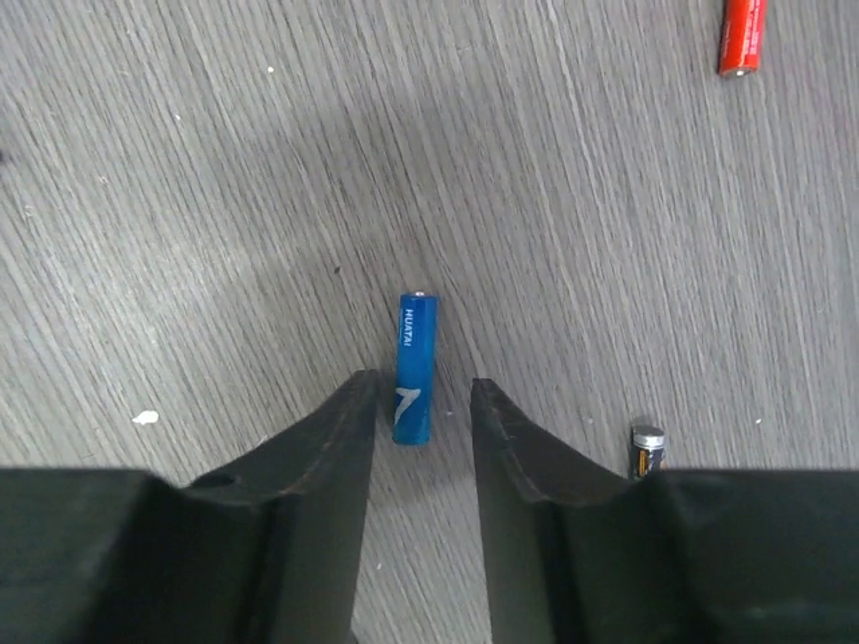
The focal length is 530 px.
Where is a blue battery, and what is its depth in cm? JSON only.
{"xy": [416, 342], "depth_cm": 14.5}
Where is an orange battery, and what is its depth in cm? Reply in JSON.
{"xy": [738, 61], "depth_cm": 15.4}
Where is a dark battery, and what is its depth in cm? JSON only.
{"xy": [648, 439], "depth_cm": 16.9}
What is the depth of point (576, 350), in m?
0.17
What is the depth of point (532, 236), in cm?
15.7
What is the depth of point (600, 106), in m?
0.15
